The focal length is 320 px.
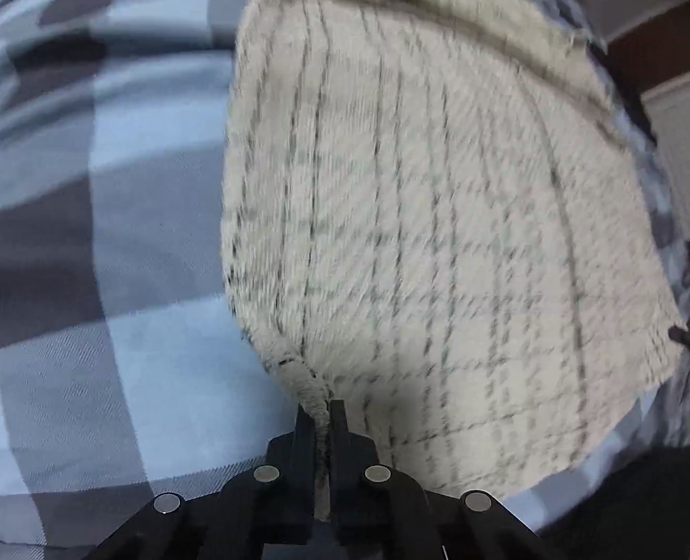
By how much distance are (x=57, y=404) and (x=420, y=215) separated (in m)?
0.160

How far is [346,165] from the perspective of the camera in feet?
0.412

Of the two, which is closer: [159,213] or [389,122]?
[159,213]

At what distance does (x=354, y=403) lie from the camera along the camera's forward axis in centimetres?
11.6

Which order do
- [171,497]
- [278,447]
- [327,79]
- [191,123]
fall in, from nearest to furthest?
[171,497]
[278,447]
[191,123]
[327,79]

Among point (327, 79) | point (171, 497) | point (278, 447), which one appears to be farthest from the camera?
point (327, 79)

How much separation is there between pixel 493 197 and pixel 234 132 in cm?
12.3

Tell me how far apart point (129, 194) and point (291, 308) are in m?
0.073

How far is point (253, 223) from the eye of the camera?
0.110 m

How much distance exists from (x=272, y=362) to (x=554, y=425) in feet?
0.525

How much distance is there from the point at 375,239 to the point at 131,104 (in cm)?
11.8

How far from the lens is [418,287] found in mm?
129

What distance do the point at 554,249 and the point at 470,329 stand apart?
0.083 meters

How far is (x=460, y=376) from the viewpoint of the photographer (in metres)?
0.131

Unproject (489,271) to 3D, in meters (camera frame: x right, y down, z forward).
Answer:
(0.068, -0.006, 0.142)

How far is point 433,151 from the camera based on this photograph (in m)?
0.140

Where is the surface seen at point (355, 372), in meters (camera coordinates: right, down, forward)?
(0.004, 0.034, 0.118)

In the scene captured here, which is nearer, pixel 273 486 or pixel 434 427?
pixel 273 486

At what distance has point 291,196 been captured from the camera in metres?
0.117

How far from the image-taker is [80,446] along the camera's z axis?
73 millimetres

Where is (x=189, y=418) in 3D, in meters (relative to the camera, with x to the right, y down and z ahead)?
(-0.051, 0.045, 0.090)

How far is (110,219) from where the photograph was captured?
0.090 metres

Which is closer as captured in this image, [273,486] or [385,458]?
[273,486]
